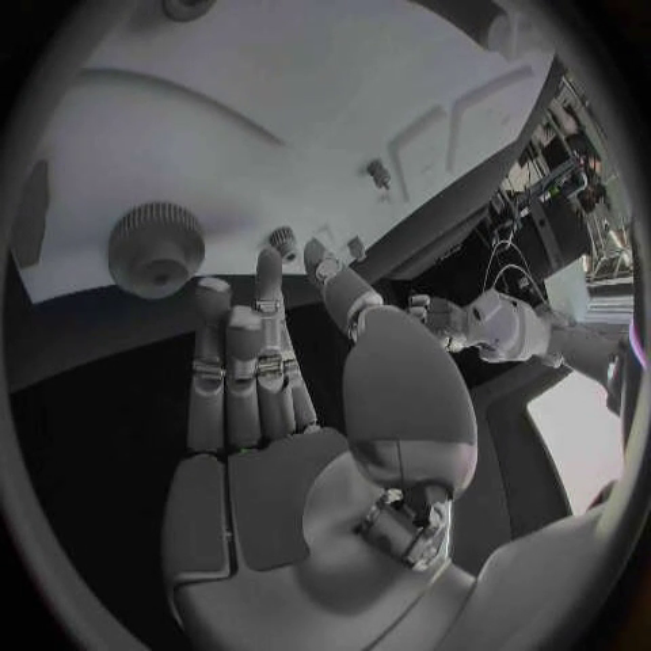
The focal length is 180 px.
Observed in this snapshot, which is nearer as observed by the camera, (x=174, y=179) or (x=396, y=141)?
(x=174, y=179)

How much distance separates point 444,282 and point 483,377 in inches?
53.64

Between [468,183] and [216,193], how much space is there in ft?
1.321

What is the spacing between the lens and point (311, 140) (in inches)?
2.90

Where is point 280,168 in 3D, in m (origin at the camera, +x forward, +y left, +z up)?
(0.093, 0.024, 0.074)

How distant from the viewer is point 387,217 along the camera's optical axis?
0.225 metres

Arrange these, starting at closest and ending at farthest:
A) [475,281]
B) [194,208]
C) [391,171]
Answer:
1. [194,208]
2. [391,171]
3. [475,281]

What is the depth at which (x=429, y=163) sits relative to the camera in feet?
0.446

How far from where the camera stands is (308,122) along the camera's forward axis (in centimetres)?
6.5

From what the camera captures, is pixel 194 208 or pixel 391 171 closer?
pixel 194 208

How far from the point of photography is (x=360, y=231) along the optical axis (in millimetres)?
225

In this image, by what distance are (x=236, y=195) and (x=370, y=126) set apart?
9.2cm

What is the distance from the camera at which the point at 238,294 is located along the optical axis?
211 millimetres

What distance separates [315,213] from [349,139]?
0.063 metres

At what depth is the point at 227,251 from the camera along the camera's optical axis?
13.1 cm

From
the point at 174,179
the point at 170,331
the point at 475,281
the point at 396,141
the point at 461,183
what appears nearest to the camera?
the point at 174,179

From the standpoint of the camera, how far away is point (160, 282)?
0.265 ft

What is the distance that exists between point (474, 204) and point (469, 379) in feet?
9.167

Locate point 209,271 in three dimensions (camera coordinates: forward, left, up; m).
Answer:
(0.137, 0.095, 0.036)

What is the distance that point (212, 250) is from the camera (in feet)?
0.390

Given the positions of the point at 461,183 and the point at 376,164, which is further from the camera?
the point at 461,183

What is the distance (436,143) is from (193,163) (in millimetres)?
180

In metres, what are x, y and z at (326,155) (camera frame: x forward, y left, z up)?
(0.098, -0.004, 0.086)
